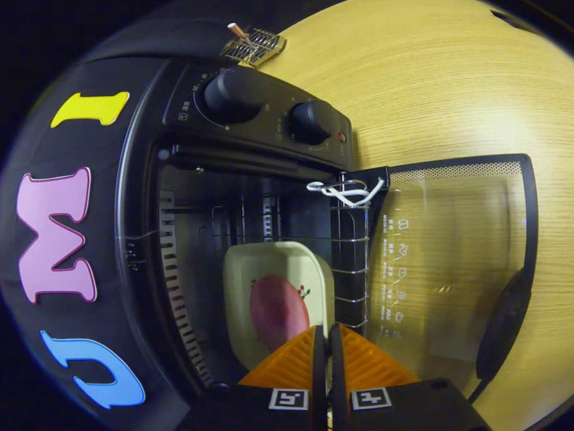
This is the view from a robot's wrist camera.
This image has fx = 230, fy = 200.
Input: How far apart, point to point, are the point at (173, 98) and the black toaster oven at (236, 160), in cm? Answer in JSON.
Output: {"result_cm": 5.6}
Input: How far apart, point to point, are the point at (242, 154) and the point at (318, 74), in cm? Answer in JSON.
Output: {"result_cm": 24.0}
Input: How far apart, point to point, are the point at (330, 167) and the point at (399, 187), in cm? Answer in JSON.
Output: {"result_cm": 7.1}
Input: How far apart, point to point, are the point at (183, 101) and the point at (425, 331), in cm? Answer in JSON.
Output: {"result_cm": 27.1}
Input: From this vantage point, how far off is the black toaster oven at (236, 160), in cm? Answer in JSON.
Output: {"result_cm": 12.3}
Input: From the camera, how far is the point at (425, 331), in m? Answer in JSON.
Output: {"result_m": 0.158}
